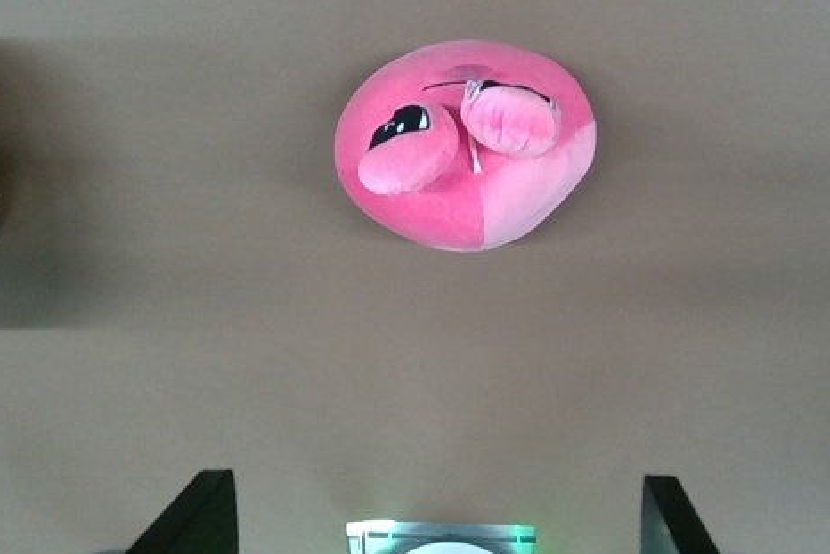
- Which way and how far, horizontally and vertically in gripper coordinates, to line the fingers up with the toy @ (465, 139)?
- 0.3cm to the left / 9.0cm up
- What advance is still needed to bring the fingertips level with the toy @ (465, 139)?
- 26.5cm
